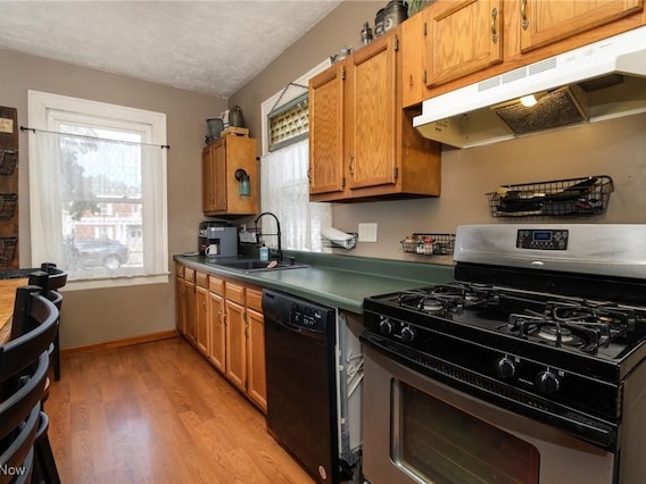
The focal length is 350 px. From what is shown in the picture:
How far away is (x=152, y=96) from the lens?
145 inches

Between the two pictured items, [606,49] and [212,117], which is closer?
[606,49]

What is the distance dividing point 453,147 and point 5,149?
11.8 ft

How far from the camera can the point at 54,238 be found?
10.5 feet

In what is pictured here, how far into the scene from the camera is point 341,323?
1.50 metres

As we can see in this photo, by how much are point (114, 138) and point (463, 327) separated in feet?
12.3

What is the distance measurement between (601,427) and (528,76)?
99 centimetres

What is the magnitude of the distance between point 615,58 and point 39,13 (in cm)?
343

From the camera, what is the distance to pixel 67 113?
10.8ft

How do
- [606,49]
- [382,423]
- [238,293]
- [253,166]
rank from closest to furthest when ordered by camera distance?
[606,49]
[382,423]
[238,293]
[253,166]

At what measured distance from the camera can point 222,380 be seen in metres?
2.72

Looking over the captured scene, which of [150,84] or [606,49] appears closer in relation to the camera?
[606,49]

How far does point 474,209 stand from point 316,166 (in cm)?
95

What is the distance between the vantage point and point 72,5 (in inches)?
94.9

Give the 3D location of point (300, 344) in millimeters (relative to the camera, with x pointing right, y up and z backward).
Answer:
(-102, -474, -1614)

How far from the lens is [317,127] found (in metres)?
2.10

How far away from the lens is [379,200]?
2.08m

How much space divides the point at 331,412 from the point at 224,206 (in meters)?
2.50

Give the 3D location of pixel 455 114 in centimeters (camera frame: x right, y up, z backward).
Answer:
(49, 48, -130)

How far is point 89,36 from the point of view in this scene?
2817mm

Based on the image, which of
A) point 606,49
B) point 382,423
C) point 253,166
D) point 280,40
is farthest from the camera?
point 253,166

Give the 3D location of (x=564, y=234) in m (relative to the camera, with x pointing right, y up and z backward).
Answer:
(0.87, 0.03, -1.25)

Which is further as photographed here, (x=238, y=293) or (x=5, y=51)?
(x=5, y=51)
